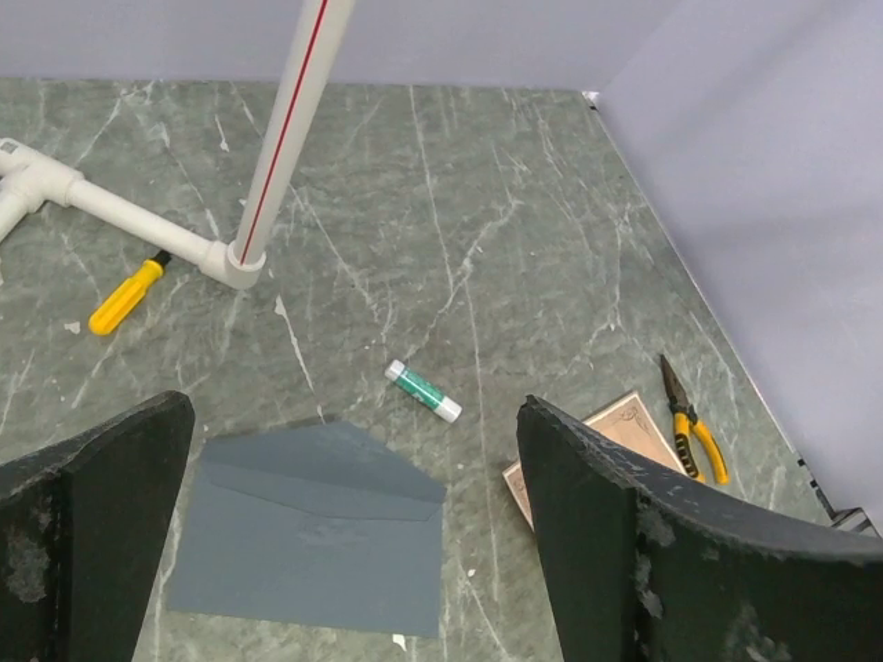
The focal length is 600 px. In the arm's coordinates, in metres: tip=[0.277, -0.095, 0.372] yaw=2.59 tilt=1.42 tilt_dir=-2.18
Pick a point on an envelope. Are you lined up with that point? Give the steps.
Envelope: pixel (311, 544)
Going straight down, the gripper lands at: (186, 582)
Error right in the image ≈ 0.093 m
Error up in the image ≈ 0.035 m
Image right, in the arm's axes = (cos(yaw), sin(yaw)) = (cos(2.59), sin(2.59)) = (-0.852, 0.524)
Image up, in the arm's axes = (-sin(yaw), cos(yaw)) = (-0.524, -0.852)
Move = error right × image right + error up × image up = 0.093 × (-0.852, 0.524) + 0.035 × (-0.524, -0.852) = (-0.098, 0.019) m
New position = tip + move = (0.277, -0.095) + (-0.098, 0.019) = (0.179, -0.076) m
Length of the move = √((-0.098)² + 0.019²) = 0.100 m
Lined up (within 0.02 m)? 0.100 ≥ 0.02, so no
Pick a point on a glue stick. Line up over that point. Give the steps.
Glue stick: pixel (420, 389)
Going straight down, the gripper lands at: (186, 582)
Error right in the image ≈ 0.184 m
Error up in the image ≈ 0.181 m
Image right, in the arm's axes = (cos(yaw), sin(yaw)) = (cos(2.59), sin(2.59)) = (-0.852, 0.524)
Image up, in the arm's axes = (-sin(yaw), cos(yaw)) = (-0.524, -0.852)
Move = error right × image right + error up × image up = 0.184 × (-0.852, 0.524) + 0.181 × (-0.524, -0.852) = (-0.252, -0.058) m
New position = tip + move = (0.277, -0.095) + (-0.252, -0.058) = (0.025, -0.153) m
Length of the move = √((-0.252)² + (-0.058)²) = 0.259 m
Lined up to begin with (within 0.02 m)? 0.259 ≥ 0.02, so no
